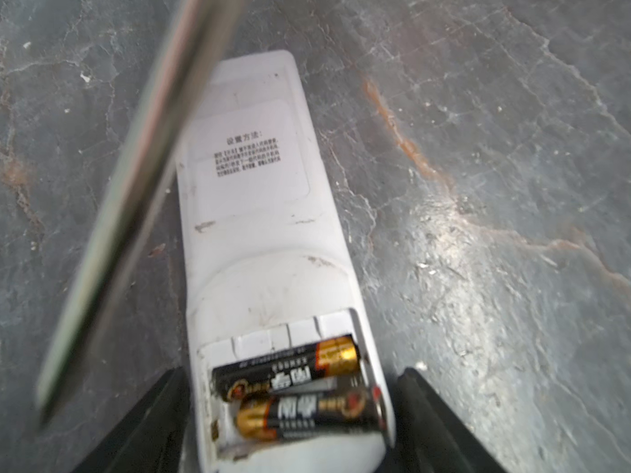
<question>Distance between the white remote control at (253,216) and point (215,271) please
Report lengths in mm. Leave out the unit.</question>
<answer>22</answer>
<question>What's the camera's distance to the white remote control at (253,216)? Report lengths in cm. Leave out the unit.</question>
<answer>10.5</answer>
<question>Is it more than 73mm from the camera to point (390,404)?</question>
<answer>yes</answer>
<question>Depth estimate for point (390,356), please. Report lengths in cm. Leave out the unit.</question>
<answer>10.8</answer>
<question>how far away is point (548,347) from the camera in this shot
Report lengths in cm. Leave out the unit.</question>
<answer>11.0</answer>
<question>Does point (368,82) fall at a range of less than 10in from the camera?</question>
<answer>yes</answer>
